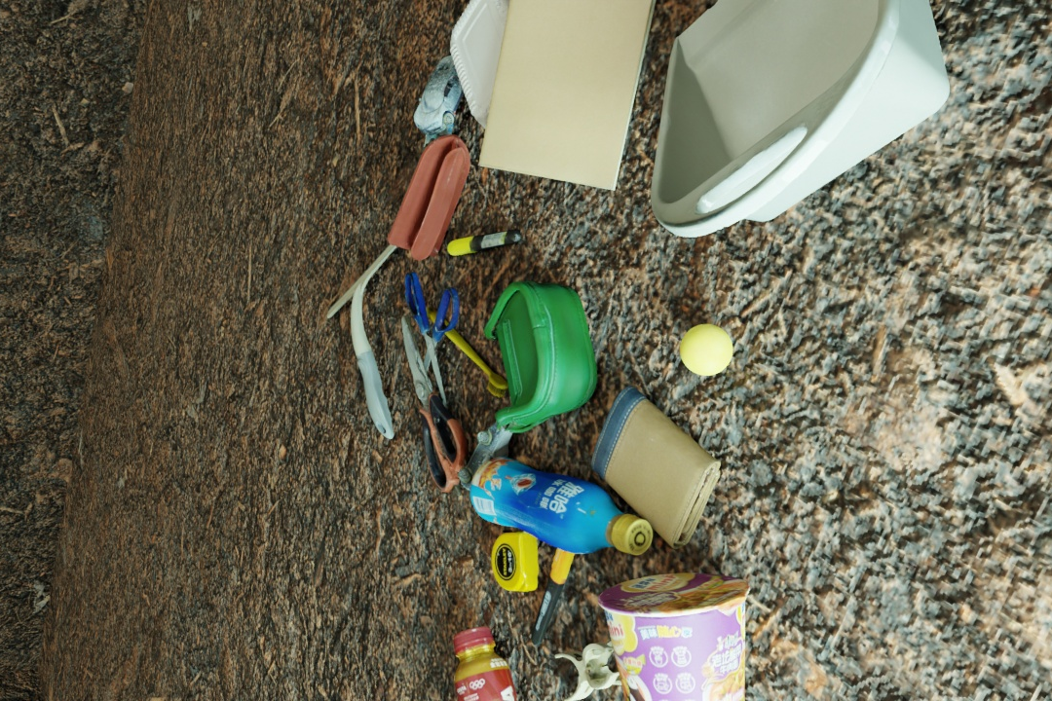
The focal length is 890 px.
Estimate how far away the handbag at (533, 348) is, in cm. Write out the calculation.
Edges: (525, 282), (525, 432)
Actual size across the line of sight ≈ 14.3 cm
Size in the image = 432 - 282 = 150 px
Distance from the camera = focal length · actual size / size in the image = 890 · 14.3 / 150 = 84.8 cm
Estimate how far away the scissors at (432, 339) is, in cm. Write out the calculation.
Edges: (409, 273), (445, 405)
Actual size across the line of sight ≈ 15.8 cm
Size in the image = √((445 - 409)² + (405 - 273)²) = 137 px
Distance from the camera = focal length · actual size / size in the image = 890 · 15.8 / 137 = 102.6 cm
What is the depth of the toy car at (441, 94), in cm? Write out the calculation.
Edges: (449, 55), (426, 143)
Actual size across the line of sight ≈ 10.4 cm
Size in the image = √((449 - 426)² + (143 - 55)²) = 91 px
Distance from the camera = focal length · actual size / size in the image = 890 · 10.4 / 91 = 101.7 cm
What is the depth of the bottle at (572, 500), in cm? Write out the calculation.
Edges: (472, 478), (651, 543)
Actual size across the line of sight ≈ 17.1 cm
Size in the image = √((651 - 472)² + (543 - 478)²) = 190 px
Distance from the camera = focal length · actual size / size in the image = 890 · 17.1 / 190 = 80.1 cm
